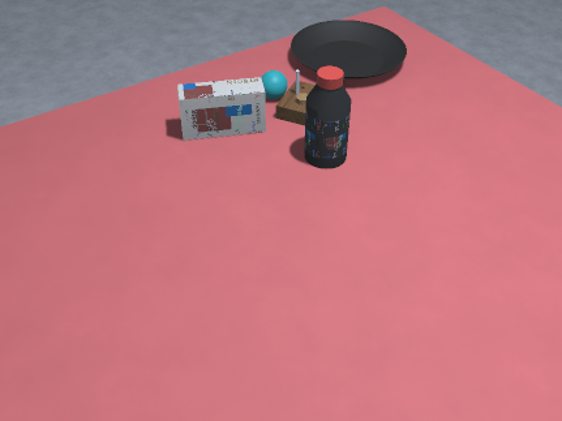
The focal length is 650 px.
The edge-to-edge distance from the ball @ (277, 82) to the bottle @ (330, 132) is 10.1 centimetres.
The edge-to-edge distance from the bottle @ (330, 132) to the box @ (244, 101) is 6.3 centimetres.
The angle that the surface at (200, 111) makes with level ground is 90 degrees.
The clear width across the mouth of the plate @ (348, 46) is 17.2 centimetres.
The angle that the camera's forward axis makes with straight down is 47 degrees.
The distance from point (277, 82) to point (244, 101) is 8.6 centimetres.
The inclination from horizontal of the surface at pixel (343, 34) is 26 degrees.
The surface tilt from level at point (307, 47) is 28 degrees.
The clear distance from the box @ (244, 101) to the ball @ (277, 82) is 3.2 centimetres.
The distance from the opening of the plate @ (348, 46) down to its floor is 2.0 centimetres.
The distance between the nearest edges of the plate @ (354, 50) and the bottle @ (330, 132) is 12.7 centimetres.
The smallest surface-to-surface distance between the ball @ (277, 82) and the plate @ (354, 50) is 4.7 centimetres.
